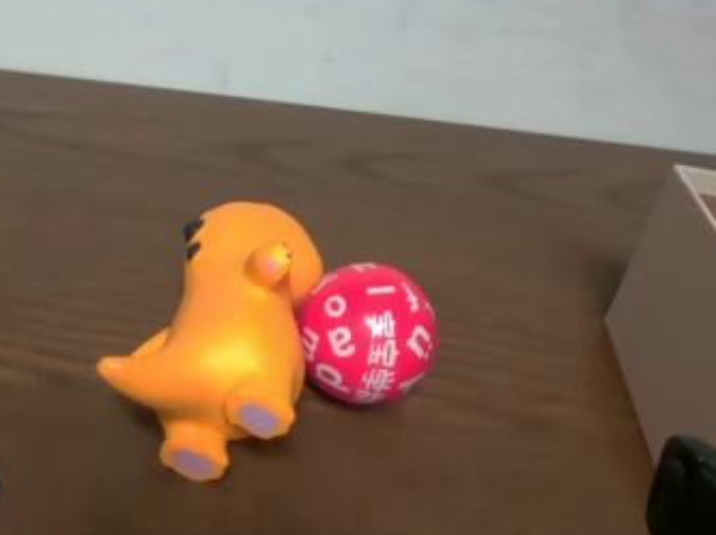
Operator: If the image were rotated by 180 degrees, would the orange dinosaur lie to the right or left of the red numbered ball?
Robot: right
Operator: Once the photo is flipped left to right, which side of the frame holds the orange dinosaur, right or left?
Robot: right
